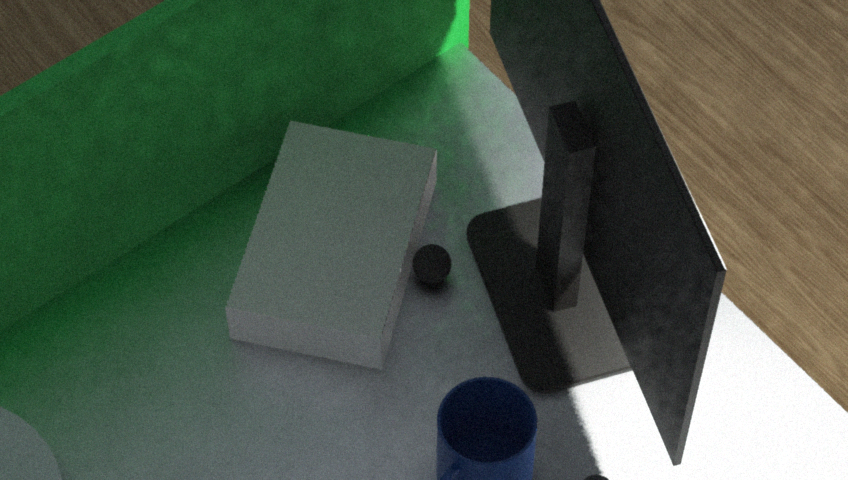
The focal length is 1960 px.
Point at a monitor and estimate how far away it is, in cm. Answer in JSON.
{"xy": [600, 217], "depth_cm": 180.3}
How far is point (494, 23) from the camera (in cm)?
202.3
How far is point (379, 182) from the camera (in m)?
2.00
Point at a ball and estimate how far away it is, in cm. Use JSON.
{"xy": [431, 263], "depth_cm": 197.3}
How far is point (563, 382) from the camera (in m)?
1.93
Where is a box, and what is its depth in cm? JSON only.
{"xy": [333, 245], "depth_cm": 195.7}
